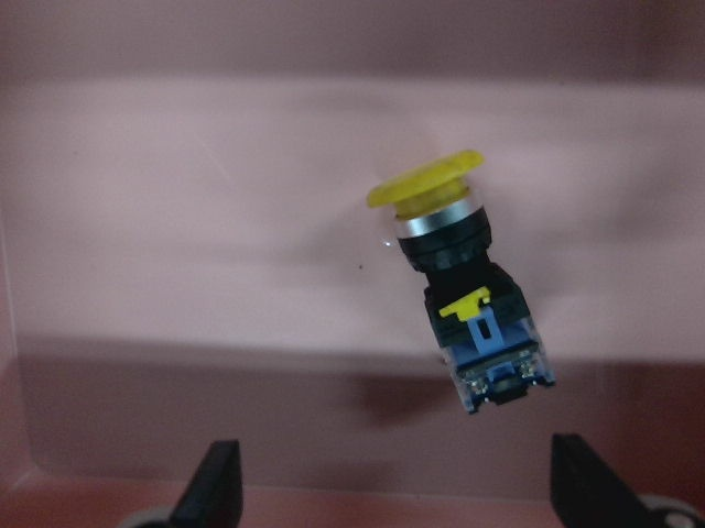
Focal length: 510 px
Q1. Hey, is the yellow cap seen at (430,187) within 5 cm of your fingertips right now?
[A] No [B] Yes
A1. [A]

